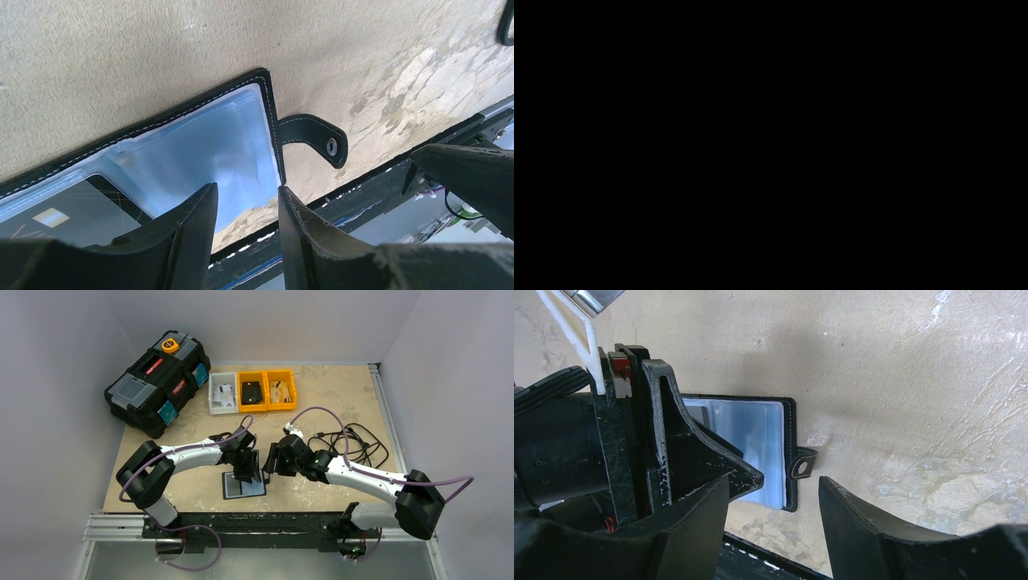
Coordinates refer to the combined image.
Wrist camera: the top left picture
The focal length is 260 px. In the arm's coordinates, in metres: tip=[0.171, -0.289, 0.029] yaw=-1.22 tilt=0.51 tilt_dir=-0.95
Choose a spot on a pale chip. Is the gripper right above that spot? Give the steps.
Pale chip: at (57, 211)
Where the gripper would land: (237, 174)
Gap right in the image: about -0.086 m
Gap up in the image: about 0.019 m, ignoring height (the point only appears below the landing spot because of the viewpoint)
Image right, in the arm's axes = (cos(yaw), sin(yaw)) = (cos(-1.22), sin(-1.22)) = (0.344, -0.939)
Image up, in the arm's axes = (-sin(yaw), cos(yaw)) = (0.939, 0.344)
Move = gap right * image right + gap up * image up = -0.086 * (0.344, -0.939) + 0.019 * (0.939, 0.344) = (-0.012, 0.087) m
Target = tip + move = (0.171, -0.289) + (-0.012, 0.087) = (0.159, -0.202) m
Length of the move = sqrt((-0.012)^2 + 0.087^2) = 0.088 m
Lined up (within 0.02 m)? 0.088 >= 0.02, so no
